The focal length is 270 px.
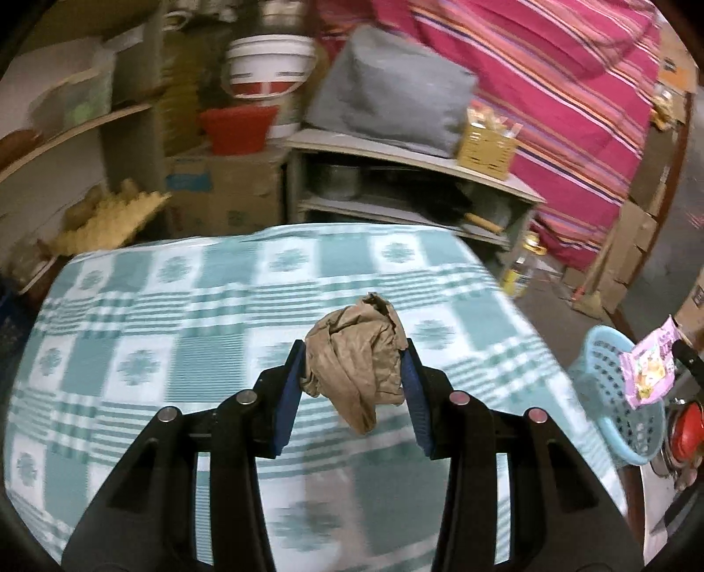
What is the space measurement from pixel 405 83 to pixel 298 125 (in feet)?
1.326

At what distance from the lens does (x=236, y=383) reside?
21.5 centimetres

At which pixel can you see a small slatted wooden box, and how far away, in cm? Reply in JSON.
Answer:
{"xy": [486, 148], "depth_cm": 62.6}

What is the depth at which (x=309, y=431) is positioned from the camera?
0.192 m

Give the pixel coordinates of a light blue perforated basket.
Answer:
(616, 396)

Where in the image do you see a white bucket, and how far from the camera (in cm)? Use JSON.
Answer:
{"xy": [268, 66], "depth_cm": 61.2}

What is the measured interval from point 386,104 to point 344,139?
0.159m

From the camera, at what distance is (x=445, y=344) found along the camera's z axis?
0.907ft

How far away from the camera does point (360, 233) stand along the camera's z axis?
0.410 m

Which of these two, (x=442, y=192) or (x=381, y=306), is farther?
(x=442, y=192)

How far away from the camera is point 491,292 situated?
0.350 metres

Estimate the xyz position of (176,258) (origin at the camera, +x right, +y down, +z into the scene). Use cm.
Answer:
(-23.9, -3.1, 31.6)

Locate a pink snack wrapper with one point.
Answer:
[651,370]

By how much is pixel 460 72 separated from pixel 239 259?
2.446 feet

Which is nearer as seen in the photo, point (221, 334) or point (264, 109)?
point (221, 334)

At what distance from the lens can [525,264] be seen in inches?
39.67

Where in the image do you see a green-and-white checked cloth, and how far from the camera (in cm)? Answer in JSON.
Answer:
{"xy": [176, 308], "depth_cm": 26.5}

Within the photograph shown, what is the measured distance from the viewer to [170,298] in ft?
0.898

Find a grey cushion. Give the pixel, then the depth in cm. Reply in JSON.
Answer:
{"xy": [387, 88], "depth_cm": 61.0}

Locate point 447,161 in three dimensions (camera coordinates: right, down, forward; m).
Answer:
(0.275, -0.340, 0.693)

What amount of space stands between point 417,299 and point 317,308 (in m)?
0.123

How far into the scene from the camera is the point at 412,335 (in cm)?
28.4

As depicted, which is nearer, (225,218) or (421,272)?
(421,272)
